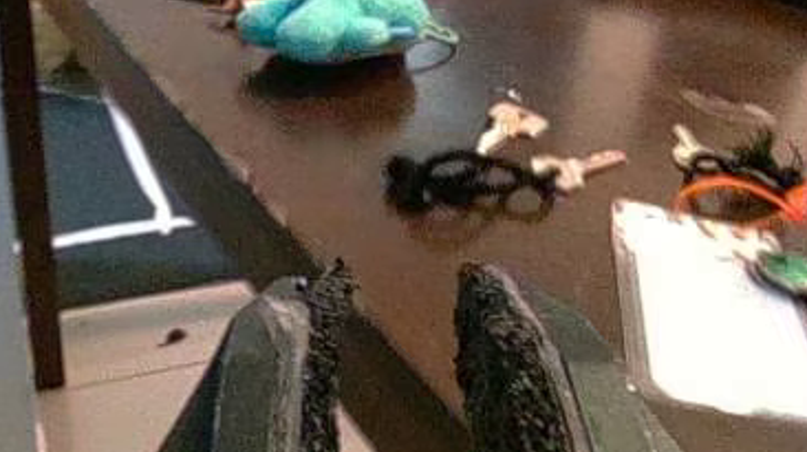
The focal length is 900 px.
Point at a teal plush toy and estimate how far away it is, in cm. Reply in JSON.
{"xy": [345, 16], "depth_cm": 45.8}
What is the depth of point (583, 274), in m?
0.304
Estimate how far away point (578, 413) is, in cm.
8.0
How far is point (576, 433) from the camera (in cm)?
7.7
